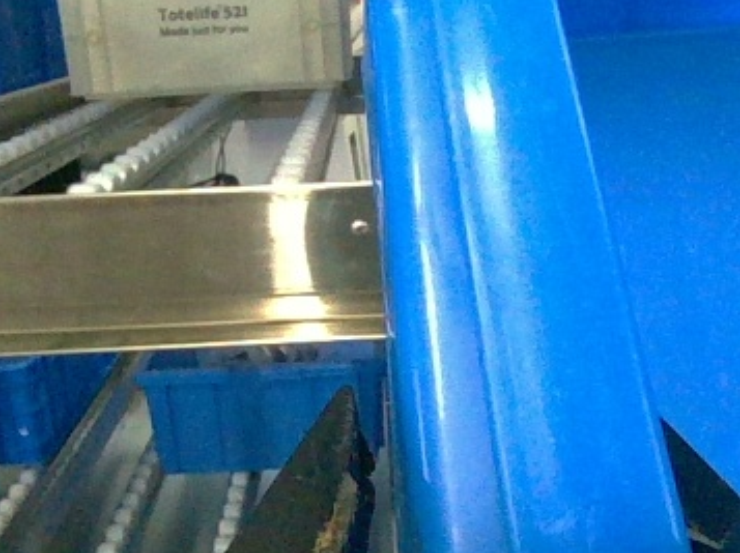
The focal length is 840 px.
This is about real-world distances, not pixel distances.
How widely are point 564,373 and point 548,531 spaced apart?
0.014 m

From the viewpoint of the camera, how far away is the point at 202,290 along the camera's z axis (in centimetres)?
49.7

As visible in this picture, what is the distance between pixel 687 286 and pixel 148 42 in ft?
3.683

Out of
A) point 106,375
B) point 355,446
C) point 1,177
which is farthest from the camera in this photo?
point 106,375

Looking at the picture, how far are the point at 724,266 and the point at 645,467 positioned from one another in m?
0.200

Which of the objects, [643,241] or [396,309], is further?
[643,241]

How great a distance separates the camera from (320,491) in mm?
81

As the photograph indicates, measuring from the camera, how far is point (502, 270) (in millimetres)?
81

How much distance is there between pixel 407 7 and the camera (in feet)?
0.323

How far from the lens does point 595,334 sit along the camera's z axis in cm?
7.7

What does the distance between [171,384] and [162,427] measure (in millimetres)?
65

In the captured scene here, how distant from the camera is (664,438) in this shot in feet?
0.236

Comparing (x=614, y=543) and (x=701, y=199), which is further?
(x=701, y=199)

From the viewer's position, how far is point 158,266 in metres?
0.495

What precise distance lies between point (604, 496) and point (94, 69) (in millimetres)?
1309

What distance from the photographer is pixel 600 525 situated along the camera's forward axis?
6.9cm

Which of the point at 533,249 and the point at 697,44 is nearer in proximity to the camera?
the point at 533,249

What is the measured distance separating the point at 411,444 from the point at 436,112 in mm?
36

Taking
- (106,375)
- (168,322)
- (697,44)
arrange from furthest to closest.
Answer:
(106,375) > (168,322) > (697,44)

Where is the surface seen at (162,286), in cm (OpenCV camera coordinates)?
(-12.2, 0.5, 50.0)

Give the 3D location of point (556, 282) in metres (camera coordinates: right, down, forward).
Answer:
(0.018, 0.001, 0.080)

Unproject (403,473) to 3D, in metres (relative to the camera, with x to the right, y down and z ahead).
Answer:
(0.003, 0.018, 0.079)

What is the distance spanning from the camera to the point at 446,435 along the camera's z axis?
75 mm
